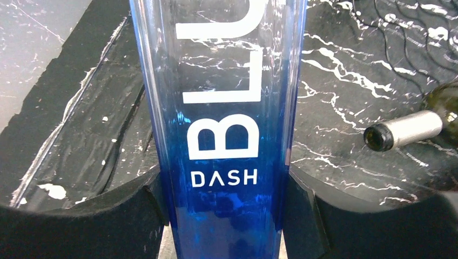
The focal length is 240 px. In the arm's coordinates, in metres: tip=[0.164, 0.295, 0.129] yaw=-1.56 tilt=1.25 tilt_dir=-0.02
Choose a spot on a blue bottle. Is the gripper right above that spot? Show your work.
Blue bottle: at (220, 47)
Where the gripper would land: (226, 161)
Error right in the picture ≈ -0.009 m
Error up in the picture ≈ 0.020 m
Picture right, in the arm's axes = (cos(yaw), sin(yaw)) = (cos(-1.56), sin(-1.56)) = (0.011, -1.000)
Picture up, in the arm's axes = (-sin(yaw), cos(yaw)) = (1.000, 0.011)
Move = error right · picture right + error up · picture up = -0.009 · (0.011, -1.000) + 0.020 · (1.000, 0.011) = (0.020, 0.009) m
New position = tip + move = (0.164, 0.295) + (0.020, 0.009) = (0.184, 0.304) m
Length of the move = √(0.020² + 0.009²) = 0.022 m
Lined up (within 0.02 m)? 0.022 ≥ 0.02, so no
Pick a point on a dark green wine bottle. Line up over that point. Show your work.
Dark green wine bottle: at (431, 123)
Where the gripper would land: (226, 161)
Error right in the picture ≈ 0.211 m
Error up in the picture ≈ 0.055 m
Picture right, in the arm's axes = (cos(yaw), sin(yaw)) = (cos(-1.56), sin(-1.56)) = (0.011, -1.000)
Picture up, in the arm's axes = (-sin(yaw), cos(yaw)) = (1.000, 0.011)
Move = error right · picture right + error up · picture up = 0.211 · (0.011, -1.000) + 0.055 · (1.000, 0.011) = (0.057, -0.210) m
New position = tip + move = (0.164, 0.295) + (0.057, -0.210) = (0.221, 0.085) m
Length of the move = √(0.057² + (-0.210)²) = 0.218 m
Already lined up (within 0.02 m)? 0.218 ≥ 0.02, so no
